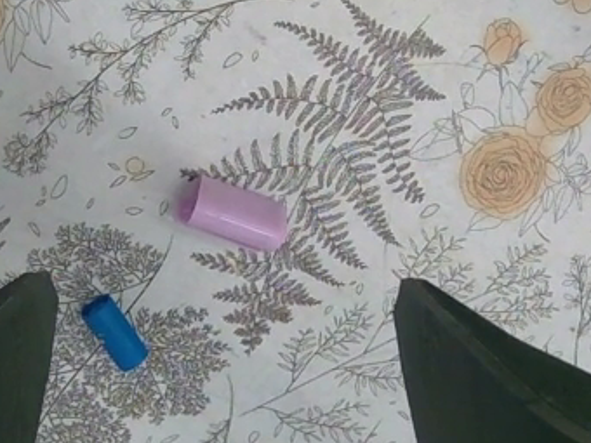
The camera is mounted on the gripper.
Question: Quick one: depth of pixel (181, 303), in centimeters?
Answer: approx. 32.6cm

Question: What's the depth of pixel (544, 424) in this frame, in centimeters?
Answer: approx. 8.1cm

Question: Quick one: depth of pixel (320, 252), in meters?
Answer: approx. 0.331m

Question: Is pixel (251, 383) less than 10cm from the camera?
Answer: no

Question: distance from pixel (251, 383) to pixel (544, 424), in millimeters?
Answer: approx. 272mm

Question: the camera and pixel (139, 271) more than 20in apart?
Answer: no

